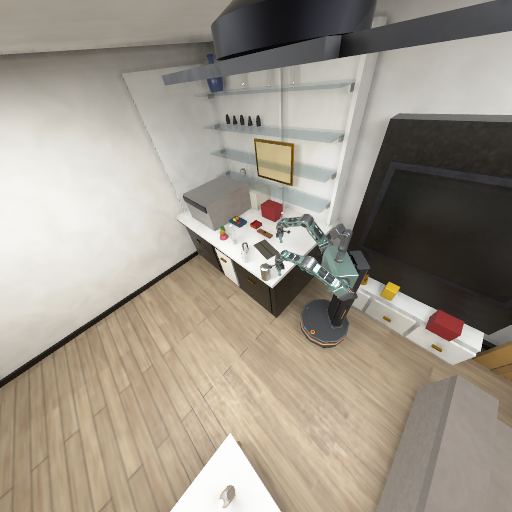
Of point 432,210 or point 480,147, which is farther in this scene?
point 432,210

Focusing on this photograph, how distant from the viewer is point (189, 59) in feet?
7.30

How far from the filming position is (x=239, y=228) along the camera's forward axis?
101.25 inches

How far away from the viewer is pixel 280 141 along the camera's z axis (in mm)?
2177

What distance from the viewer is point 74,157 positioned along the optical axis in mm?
1919

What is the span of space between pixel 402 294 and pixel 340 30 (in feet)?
8.31

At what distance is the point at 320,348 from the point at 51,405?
10.789 ft

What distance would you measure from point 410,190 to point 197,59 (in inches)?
114.63

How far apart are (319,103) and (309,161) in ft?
1.73

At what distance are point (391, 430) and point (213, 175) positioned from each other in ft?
12.80

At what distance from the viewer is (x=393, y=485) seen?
1.32m

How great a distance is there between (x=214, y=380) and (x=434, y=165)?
291.1 centimetres

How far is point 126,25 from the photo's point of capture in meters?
1.23

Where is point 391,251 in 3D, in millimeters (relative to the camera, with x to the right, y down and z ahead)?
(1342, -45, 1782)

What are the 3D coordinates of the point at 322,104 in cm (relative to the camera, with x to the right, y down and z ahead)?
(62.5, -142.5, 169.2)

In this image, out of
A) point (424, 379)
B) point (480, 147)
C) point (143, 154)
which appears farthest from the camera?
point (143, 154)

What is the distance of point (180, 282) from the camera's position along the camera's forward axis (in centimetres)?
321.5

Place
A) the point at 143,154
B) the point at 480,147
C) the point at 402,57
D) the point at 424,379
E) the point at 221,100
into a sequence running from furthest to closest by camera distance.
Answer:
1. the point at 221,100
2. the point at 143,154
3. the point at 424,379
4. the point at 402,57
5. the point at 480,147

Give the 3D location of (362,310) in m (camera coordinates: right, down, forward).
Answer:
(1.456, 0.745, 2.459)

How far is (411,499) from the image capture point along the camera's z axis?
1.11 m

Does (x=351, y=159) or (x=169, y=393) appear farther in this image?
(x=169, y=393)

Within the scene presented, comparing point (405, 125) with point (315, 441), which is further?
point (315, 441)

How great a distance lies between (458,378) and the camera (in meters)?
1.36
